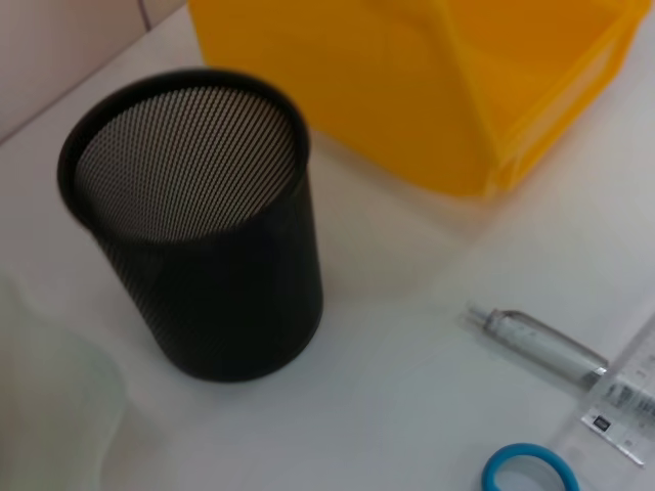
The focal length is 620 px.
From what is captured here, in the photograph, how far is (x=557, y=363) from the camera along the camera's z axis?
259mm

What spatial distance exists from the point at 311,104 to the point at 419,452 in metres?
0.186

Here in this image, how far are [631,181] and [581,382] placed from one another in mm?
121

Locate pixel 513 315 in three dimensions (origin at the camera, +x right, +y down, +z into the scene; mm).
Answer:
(82, 29, 268)

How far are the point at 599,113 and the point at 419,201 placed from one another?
119 mm

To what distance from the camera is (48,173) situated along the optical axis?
1.146ft

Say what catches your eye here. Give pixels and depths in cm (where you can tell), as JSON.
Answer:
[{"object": "pen holder", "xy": [194, 225]}, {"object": "yellow bin", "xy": [410, 83], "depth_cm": 26.1}]

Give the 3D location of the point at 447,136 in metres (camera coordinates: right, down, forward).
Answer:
(0.054, -0.048, 0.269)

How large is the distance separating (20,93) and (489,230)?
10.66 inches

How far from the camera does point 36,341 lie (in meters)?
0.245

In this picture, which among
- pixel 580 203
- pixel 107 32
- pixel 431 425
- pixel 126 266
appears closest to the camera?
pixel 126 266

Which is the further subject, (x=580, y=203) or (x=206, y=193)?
(x=580, y=203)

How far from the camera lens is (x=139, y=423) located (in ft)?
0.853

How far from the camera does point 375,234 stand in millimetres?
310

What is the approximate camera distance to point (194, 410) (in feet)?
0.860

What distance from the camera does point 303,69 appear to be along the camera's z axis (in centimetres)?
31.3

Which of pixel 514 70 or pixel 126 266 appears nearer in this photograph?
pixel 126 266

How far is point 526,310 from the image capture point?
0.916 feet
